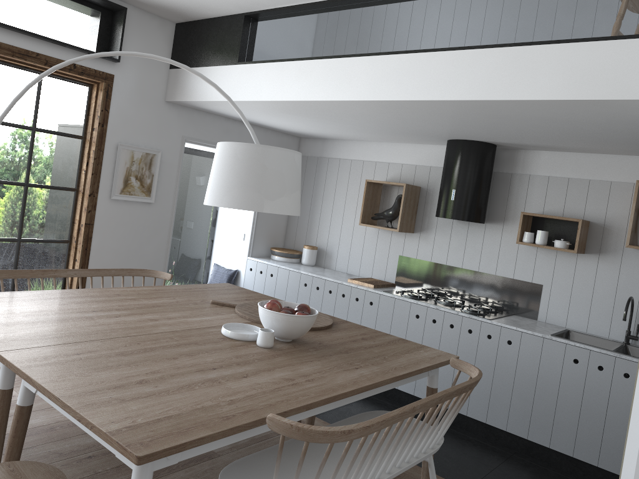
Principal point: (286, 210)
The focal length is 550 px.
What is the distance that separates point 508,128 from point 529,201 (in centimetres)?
110

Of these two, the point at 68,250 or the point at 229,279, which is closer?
the point at 68,250

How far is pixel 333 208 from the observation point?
19.6 ft

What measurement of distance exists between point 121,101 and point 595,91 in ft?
11.4

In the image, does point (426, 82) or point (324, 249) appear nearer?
point (426, 82)

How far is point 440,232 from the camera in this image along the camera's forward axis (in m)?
5.15

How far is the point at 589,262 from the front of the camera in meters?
4.32

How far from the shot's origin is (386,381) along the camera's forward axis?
2.41 metres

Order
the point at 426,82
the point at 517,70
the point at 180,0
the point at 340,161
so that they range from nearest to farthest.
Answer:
the point at 517,70
the point at 426,82
the point at 180,0
the point at 340,161

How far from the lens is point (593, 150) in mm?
4221

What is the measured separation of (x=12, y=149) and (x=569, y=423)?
4473mm

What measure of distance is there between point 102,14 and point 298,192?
2965 mm

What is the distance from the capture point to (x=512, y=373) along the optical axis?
13.4 ft

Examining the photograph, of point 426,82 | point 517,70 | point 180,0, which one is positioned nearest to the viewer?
point 517,70

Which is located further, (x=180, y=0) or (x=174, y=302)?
(x=180, y=0)

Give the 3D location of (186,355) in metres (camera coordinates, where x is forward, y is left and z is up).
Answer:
(2.34, 0.43, -0.62)

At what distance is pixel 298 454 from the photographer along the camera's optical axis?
2225mm

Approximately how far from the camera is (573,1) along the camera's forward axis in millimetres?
2824

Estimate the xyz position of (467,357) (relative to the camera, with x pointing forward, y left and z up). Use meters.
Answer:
(4.32, -1.41, -1.16)

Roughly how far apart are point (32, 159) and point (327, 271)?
117 inches

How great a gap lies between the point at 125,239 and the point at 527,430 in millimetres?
3520

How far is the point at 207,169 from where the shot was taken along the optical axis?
6161 mm

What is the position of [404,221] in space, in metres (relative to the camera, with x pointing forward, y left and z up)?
(5.15, -1.09, -0.10)
